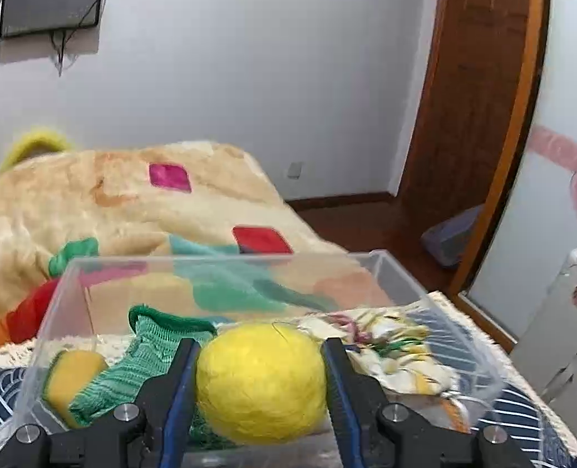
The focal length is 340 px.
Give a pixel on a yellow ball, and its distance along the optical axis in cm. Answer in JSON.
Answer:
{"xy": [262, 384], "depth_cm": 9.7}

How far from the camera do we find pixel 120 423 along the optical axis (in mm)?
64

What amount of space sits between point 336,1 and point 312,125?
2.363 ft

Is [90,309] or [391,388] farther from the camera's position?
[90,309]

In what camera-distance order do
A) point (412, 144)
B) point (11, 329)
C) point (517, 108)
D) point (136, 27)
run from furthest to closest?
point (412, 144) > point (136, 27) > point (517, 108) > point (11, 329)

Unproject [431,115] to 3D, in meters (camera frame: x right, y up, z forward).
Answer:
(0.934, 0.778, 2.001)

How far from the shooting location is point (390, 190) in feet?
7.895

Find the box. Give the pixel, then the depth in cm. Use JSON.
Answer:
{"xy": [446, 342], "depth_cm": 20.5}

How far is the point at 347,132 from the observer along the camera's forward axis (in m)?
1.966

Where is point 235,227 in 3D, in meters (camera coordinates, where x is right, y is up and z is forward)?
(-0.089, 0.011, 0.577)

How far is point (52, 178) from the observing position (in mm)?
544

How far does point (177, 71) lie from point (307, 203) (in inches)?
42.71

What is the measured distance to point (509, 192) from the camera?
1110mm

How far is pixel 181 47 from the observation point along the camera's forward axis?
1.232m

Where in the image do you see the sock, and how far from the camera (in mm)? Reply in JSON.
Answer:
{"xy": [129, 376], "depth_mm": 125}

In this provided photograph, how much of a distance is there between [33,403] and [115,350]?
0.421ft

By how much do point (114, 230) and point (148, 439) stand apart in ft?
1.609

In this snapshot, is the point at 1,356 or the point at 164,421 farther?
the point at 1,356

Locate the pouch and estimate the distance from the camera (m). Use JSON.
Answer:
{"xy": [396, 353], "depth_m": 0.170}

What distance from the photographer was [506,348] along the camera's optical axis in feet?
3.719

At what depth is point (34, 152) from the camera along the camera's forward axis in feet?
3.453
